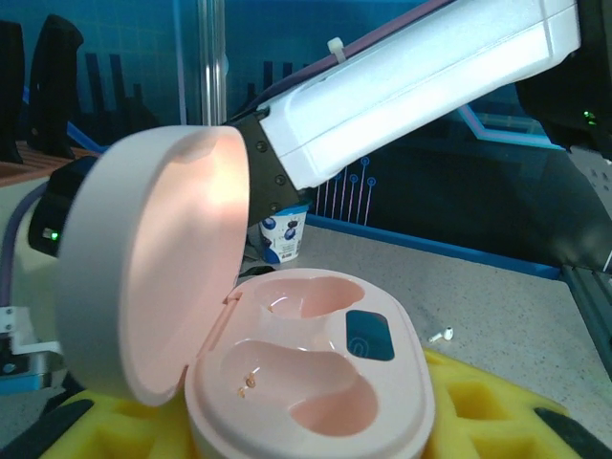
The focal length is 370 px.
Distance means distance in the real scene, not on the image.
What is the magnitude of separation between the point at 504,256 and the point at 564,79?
0.538 metres

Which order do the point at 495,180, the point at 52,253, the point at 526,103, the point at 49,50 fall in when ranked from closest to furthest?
1. the point at 52,253
2. the point at 526,103
3. the point at 49,50
4. the point at 495,180

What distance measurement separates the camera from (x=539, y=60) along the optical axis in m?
0.203

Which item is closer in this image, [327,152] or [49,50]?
[327,152]

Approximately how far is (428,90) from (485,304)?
417 mm

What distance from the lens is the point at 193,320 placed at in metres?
0.072

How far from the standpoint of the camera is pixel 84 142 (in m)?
0.575

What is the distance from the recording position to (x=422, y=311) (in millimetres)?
507

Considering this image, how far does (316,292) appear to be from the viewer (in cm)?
8.8

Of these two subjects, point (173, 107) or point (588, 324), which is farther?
point (173, 107)

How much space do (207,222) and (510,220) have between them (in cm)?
71.1

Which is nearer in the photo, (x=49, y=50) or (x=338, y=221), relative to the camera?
(x=49, y=50)

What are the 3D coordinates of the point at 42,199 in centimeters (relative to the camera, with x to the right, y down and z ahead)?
(-15.9, -1.8, 22.3)

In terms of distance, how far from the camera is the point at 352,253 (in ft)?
2.134

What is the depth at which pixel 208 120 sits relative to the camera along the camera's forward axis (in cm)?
81.0

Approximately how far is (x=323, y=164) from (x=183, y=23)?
64.9cm

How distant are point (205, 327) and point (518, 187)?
27.78 inches

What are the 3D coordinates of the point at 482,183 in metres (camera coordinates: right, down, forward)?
(0.320, -0.083, 0.671)

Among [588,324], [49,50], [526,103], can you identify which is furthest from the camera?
[588,324]

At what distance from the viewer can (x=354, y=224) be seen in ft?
2.612

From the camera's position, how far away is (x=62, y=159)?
35.1cm

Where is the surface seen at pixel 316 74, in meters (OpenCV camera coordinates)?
(0.006, -0.091, 0.219)

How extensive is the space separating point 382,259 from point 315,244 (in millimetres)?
123
